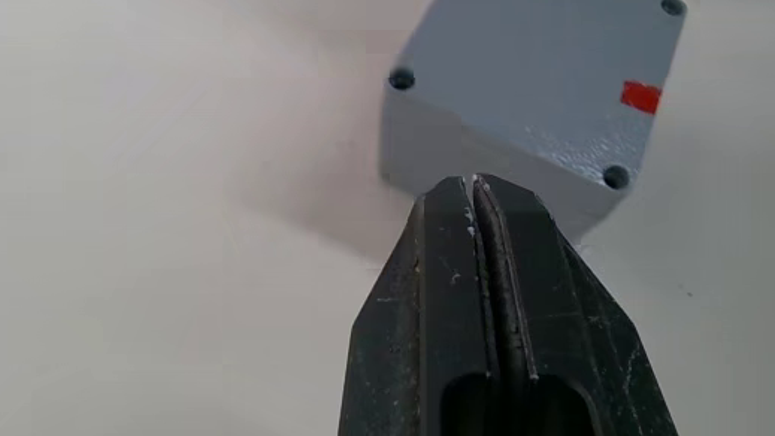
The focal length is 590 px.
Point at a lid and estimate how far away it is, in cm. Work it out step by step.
Pixel: (535, 44)
Endpoints: (405, 43), (654, 118)
Span in pixels = √((654 - 405)² + (118 - 43)²) = 260 px
Physical span ≈ 7.1 cm
Distance = focal length × physical span / span in pixels = 590 × 7.1 / 260 = 16.1 cm
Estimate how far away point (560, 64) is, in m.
0.166
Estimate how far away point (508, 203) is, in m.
0.078
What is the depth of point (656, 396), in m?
0.060
